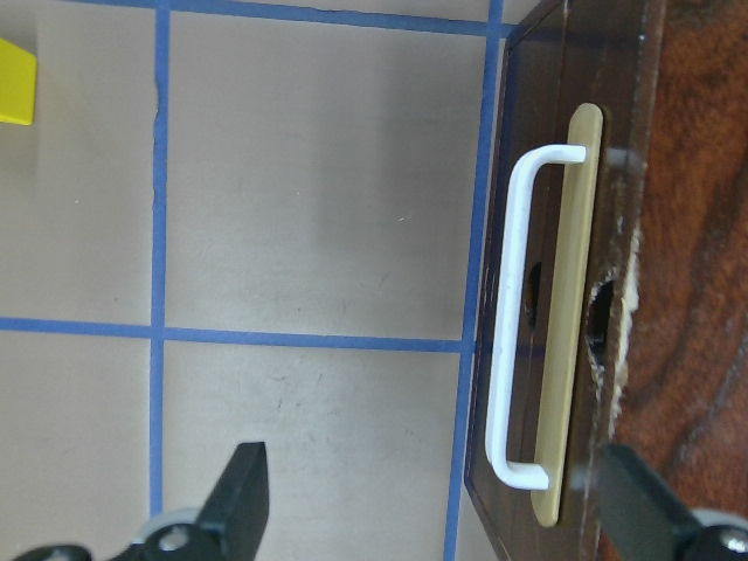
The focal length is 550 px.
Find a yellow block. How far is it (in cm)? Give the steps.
Position in the image: (16, 63)
Endpoints: (18, 48), (18, 123)
Apparent span = 123 - 48 = 75 px
True span ~ 4.9 cm
Depth = focal length * true span / apparent span = 550 * 4.9 / 75 = 35.9 cm
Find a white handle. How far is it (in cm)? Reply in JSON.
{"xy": [520, 476], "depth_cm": 27.7}
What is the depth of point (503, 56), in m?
0.406
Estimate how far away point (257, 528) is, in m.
0.130
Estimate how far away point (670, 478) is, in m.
0.230
